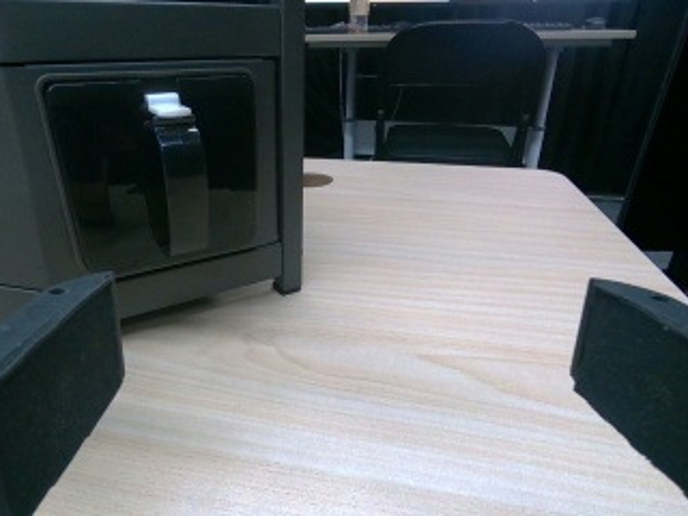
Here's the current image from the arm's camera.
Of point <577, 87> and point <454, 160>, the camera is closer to point <454, 160>.
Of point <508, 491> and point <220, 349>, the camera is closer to point <508, 491>.
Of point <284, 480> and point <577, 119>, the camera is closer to point <284, 480>.
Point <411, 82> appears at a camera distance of 144 cm.
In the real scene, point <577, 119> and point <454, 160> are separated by 108 cm, point to point.
